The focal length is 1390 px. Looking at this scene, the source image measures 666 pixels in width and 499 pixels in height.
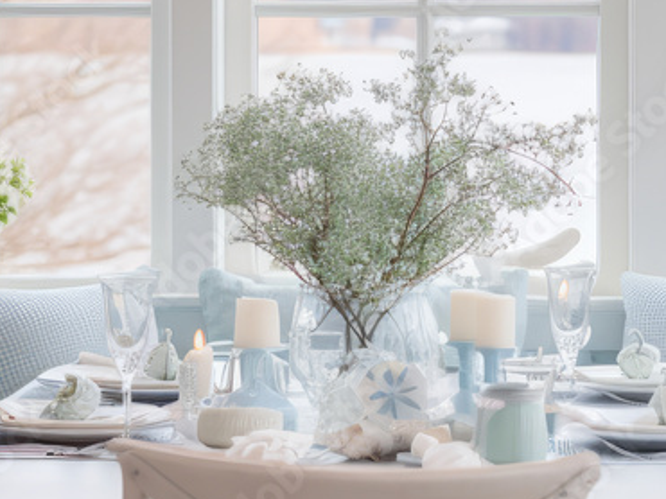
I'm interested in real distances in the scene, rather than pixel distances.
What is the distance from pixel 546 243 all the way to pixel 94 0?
115cm

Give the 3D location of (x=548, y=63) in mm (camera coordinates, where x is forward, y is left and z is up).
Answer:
(3045, -478, 412)

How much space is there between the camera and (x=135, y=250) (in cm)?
312

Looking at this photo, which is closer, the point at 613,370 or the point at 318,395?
the point at 318,395

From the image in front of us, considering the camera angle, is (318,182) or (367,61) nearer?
(318,182)

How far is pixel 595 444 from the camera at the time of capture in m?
1.83

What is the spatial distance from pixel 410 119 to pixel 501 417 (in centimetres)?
48

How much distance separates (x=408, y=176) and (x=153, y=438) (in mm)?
493

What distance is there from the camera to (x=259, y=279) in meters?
2.95

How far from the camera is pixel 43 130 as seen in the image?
123 inches

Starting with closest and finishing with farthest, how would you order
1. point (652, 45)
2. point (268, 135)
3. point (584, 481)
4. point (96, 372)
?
point (584, 481)
point (268, 135)
point (96, 372)
point (652, 45)

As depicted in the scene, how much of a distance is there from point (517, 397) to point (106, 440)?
578 millimetres

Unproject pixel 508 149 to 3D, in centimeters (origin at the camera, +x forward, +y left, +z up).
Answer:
(192, -25, 14)

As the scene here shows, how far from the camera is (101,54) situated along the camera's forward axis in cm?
311

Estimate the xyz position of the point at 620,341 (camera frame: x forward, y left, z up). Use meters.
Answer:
(2.89, -0.60, -0.19)

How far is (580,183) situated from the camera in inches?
119

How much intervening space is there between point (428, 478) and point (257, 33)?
1986 millimetres

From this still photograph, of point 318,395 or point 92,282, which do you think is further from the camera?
point 92,282

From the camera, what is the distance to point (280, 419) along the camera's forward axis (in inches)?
71.7

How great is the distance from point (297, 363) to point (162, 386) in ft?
1.31

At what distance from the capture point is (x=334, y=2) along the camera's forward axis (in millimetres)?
3067

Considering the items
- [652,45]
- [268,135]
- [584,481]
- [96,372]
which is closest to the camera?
[584,481]

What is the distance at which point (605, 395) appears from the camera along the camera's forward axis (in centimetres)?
220
